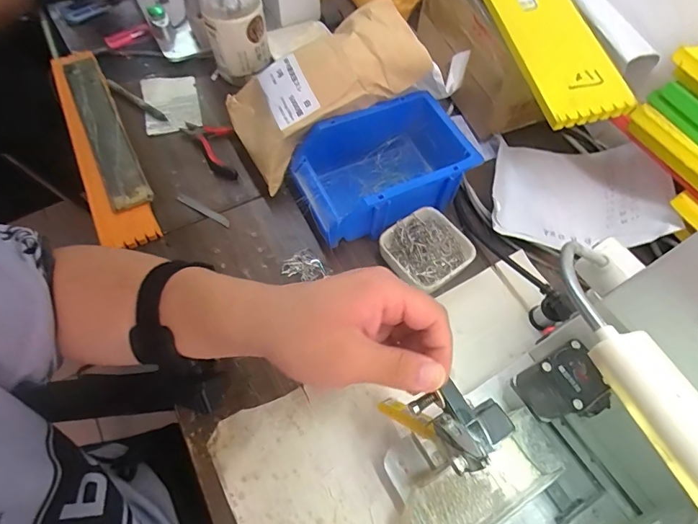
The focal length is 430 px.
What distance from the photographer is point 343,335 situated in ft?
0.816

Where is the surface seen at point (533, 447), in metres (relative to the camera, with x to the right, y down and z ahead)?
(0.150, 0.151, 0.348)

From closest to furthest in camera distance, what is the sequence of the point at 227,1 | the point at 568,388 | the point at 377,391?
1. the point at 568,388
2. the point at 377,391
3. the point at 227,1

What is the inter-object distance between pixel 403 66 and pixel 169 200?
0.308 meters

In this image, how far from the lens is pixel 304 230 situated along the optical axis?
0.482 m

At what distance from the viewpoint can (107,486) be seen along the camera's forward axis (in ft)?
1.189

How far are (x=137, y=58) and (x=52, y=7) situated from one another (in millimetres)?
183

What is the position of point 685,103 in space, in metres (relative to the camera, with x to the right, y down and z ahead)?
(0.308, -0.145, 0.390)

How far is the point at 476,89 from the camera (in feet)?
1.726

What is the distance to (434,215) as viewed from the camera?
47.2 cm

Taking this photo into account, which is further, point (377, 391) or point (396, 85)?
point (396, 85)

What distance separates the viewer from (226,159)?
1.751ft

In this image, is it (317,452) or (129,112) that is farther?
(129,112)

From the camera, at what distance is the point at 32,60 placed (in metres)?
0.644

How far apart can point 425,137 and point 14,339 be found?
0.430 m

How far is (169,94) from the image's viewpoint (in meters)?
0.600

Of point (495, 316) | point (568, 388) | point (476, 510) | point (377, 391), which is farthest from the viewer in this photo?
point (495, 316)

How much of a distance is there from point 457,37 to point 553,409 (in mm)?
477

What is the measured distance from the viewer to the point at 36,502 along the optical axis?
296 mm

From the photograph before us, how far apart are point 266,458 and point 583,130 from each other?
0.553 metres

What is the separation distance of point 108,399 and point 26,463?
5.42 inches

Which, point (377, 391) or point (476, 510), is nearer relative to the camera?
point (476, 510)

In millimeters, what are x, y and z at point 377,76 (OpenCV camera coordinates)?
(31, -200, 456)
